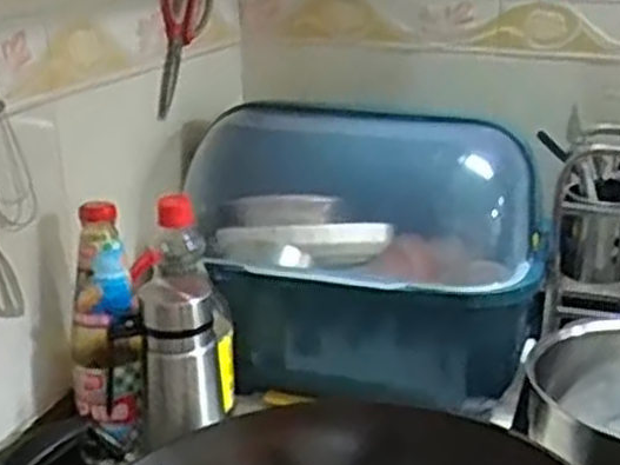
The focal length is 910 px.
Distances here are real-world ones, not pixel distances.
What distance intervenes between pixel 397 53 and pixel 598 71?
0.257m

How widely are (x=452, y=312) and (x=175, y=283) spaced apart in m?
0.263

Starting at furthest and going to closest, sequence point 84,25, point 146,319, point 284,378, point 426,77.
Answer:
point 426,77
point 284,378
point 84,25
point 146,319

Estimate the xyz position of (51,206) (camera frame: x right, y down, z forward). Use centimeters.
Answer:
(-24.6, -2.4, 88.9)

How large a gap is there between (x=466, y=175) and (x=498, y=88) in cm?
18.9

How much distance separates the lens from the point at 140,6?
99.6 centimetres

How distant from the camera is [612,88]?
44.07 inches

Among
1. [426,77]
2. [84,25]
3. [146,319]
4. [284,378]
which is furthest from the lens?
[426,77]

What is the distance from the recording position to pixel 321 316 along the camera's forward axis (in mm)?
943

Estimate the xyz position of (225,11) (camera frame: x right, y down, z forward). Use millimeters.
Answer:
(-110, -288, 1206)

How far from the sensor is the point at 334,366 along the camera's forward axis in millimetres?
975

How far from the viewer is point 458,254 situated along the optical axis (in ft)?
3.324

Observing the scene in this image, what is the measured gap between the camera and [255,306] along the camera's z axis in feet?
3.218

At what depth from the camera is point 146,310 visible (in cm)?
82.0

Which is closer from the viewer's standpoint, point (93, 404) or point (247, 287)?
point (93, 404)

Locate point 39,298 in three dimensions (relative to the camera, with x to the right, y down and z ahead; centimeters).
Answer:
(-25.2, 6.2, 87.0)

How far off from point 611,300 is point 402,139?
316 mm

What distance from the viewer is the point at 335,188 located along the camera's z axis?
1.057 metres

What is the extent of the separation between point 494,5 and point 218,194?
40.9 centimetres

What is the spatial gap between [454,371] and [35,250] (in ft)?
1.386

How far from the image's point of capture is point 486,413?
3.373ft

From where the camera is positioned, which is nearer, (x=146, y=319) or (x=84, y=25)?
(x=146, y=319)

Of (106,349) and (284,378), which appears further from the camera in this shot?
(284,378)
